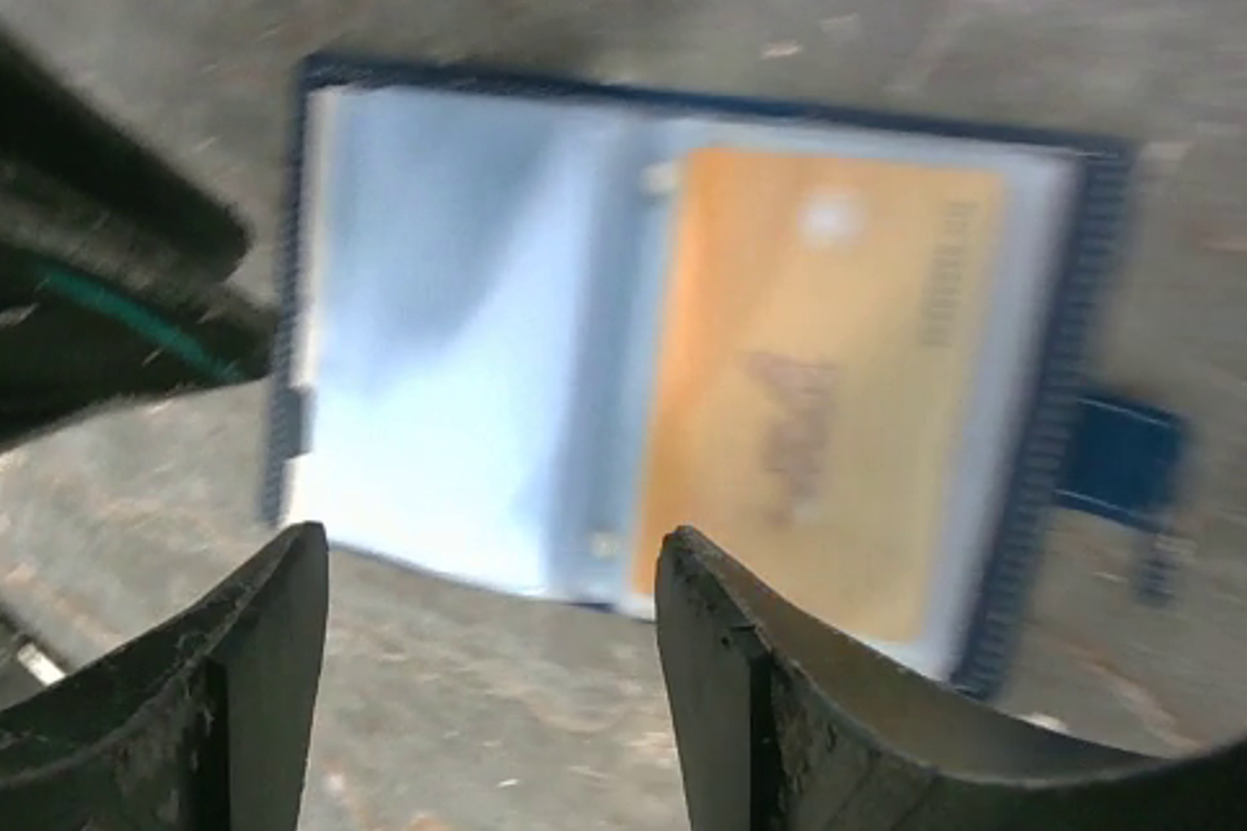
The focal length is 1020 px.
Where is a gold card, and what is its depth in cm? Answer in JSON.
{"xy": [826, 304], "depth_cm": 18.1}
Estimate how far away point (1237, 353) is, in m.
0.170
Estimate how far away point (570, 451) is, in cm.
20.0
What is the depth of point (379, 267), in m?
0.206
